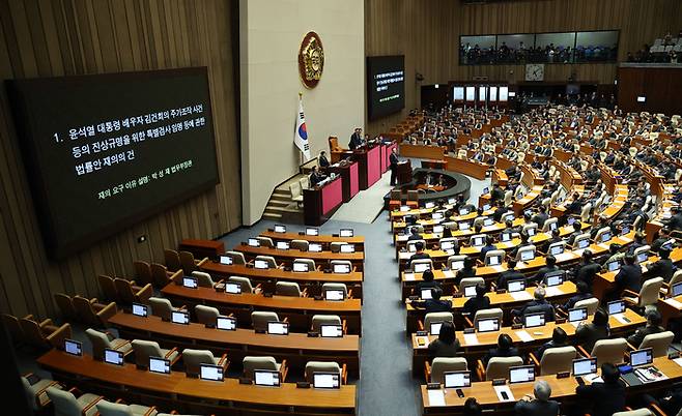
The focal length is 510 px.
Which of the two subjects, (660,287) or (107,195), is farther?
(107,195)

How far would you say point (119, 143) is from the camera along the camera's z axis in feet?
31.7

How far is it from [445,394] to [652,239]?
772 cm

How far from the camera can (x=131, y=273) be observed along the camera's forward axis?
415 inches

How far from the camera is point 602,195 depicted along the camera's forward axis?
1318 centimetres

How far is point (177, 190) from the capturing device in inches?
449

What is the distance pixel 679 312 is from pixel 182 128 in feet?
32.6

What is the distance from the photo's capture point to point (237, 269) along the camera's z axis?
32.3 ft

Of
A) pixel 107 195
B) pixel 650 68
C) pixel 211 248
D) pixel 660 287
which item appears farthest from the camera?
pixel 650 68

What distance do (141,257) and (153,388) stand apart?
208 inches

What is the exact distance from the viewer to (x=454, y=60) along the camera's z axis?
34.3 metres

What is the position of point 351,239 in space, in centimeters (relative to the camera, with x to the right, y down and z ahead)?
(25, 72, 1166)

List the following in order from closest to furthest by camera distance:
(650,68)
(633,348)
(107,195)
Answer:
(633,348)
(107,195)
(650,68)

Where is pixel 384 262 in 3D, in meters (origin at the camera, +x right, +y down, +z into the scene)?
(0.98, 1.24, 11.65)

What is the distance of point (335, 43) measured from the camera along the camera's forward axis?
18.6 m

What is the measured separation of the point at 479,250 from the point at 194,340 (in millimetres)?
6024

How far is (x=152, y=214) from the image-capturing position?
1066cm

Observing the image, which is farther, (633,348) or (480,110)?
(480,110)

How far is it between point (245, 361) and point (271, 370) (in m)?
0.36

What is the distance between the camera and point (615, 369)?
5340mm

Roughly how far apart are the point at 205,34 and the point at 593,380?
426 inches

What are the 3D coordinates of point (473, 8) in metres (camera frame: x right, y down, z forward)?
(8.72, -13.16, 33.78)

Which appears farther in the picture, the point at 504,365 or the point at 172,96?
the point at 172,96
